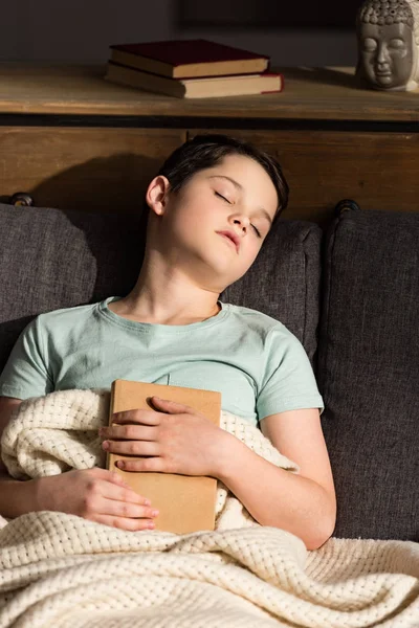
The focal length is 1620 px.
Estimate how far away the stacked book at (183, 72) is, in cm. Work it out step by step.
Endpoints: (105, 75), (281, 75)
True span: about 28.7 cm
Span in the image = 281 - 105 = 176 px
Depth = focal length * true span / span in the image = 1620 * 28.7 / 176 = 264.2 cm
